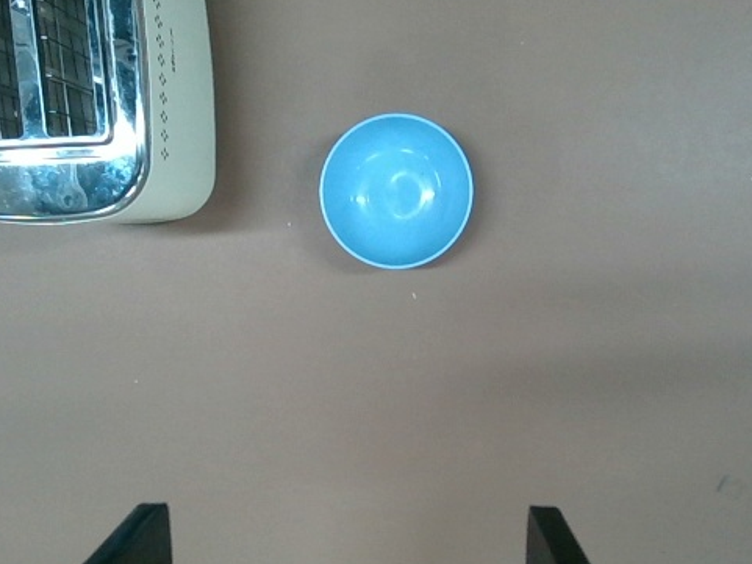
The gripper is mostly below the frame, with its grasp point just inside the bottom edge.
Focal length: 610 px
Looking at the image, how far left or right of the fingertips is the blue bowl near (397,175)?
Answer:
0.020 meters right.
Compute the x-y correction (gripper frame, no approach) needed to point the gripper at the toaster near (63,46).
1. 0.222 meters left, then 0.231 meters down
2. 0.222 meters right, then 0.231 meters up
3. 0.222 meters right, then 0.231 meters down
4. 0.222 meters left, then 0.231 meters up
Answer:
4.
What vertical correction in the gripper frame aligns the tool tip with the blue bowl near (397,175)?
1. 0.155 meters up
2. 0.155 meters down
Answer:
1.
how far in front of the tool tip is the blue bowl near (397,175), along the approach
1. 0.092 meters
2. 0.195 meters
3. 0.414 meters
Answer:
3.
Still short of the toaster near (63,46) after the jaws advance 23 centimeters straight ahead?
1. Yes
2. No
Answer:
1.
